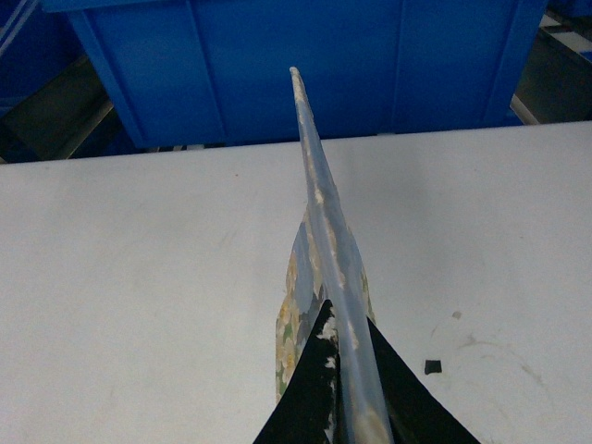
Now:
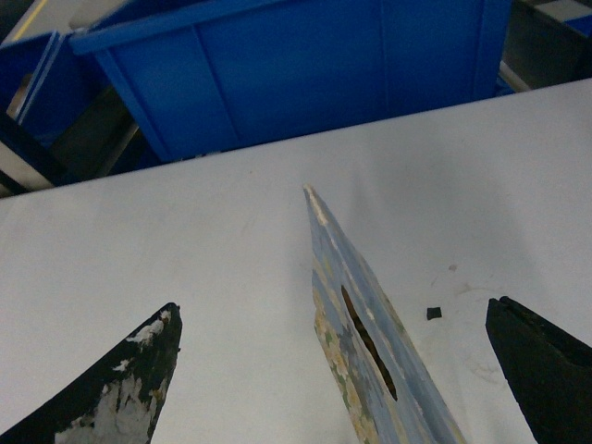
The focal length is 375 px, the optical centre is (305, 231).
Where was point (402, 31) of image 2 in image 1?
[421, 41]
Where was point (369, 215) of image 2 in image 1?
[366, 241]
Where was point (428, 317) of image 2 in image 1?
[426, 371]
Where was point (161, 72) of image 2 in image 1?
[145, 48]
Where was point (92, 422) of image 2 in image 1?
on the gripper
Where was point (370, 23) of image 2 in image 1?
[387, 27]
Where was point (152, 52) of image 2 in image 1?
[137, 23]
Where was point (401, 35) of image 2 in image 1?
[419, 45]
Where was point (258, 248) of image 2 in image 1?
[237, 265]
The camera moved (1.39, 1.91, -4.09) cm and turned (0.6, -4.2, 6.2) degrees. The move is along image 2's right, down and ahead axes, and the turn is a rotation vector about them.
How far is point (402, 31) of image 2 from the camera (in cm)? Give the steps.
Match in image 1: (421, 41)
Lens distortion: small
With the camera's turn undone = (421, 41) rotated by (-0.6, 4.2, -6.2) degrees = (429, 28)
Shift in x = 429 - 402 = 27 px
Pixels from centre = 429 - 305 = 124 px
Depth = (focal length * move right - pixels from centre * move ahead) / shift = (375 * 1.39 - 124 * (-4.09)) / 27 = (521.25 - (-507.16)) / 27 = 1028.41 / 27 = 38.1 cm
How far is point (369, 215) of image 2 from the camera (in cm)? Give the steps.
Match in image 1: (366, 241)
Lens distortion: small
With the camera's turn undone = (366, 241) rotated by (-0.6, 4.2, -6.2) degrees = (396, 237)
Shift in x = 396 - 369 = 27 px
Pixels from centre = 396 - 305 = 91 px
Depth = (focal length * move right - pixels from centre * move ahead) / shift = (375 * 1.39 - 91 * (-4.09)) / 27 = (521.25 - (-372.19)) / 27 = 893.44 / 27 = 33.1 cm
